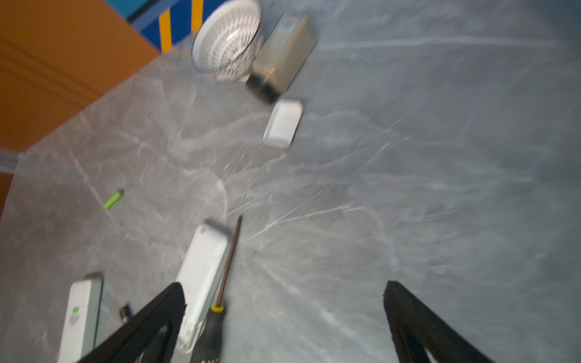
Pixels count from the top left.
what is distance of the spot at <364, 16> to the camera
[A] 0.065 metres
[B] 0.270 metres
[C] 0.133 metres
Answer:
[B] 0.270 metres
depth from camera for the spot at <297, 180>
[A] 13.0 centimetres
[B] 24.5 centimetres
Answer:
[B] 24.5 centimetres
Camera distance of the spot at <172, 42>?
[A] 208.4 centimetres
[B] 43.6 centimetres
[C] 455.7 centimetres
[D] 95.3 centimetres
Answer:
[B] 43.6 centimetres
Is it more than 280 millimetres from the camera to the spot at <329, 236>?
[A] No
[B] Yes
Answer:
[A] No
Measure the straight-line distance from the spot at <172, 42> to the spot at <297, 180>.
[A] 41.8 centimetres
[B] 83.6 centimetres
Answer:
[A] 41.8 centimetres
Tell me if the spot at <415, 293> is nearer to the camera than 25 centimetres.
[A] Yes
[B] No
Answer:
[A] Yes
